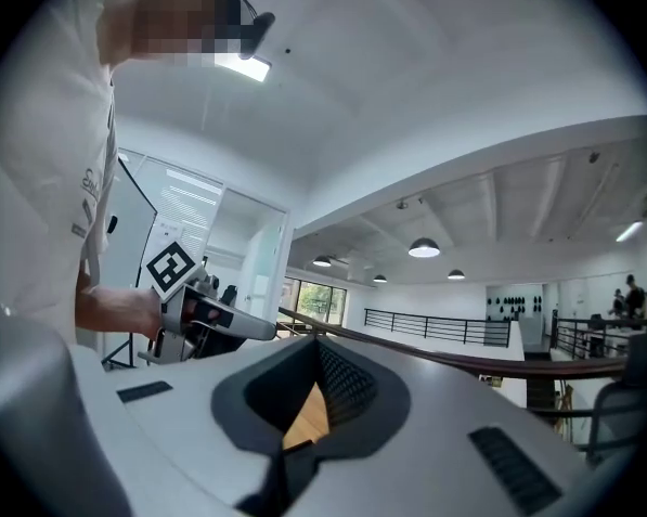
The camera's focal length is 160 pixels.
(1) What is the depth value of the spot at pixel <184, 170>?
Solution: about 1.47 meters
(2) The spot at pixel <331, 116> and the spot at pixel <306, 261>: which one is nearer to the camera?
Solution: the spot at pixel <331, 116>
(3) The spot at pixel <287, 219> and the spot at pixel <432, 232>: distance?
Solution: about 4.17 meters
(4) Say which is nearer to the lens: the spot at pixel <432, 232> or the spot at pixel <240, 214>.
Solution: the spot at pixel <240, 214>
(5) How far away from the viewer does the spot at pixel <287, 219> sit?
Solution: about 2.26 meters
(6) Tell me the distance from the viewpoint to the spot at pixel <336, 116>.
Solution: about 1.86 meters
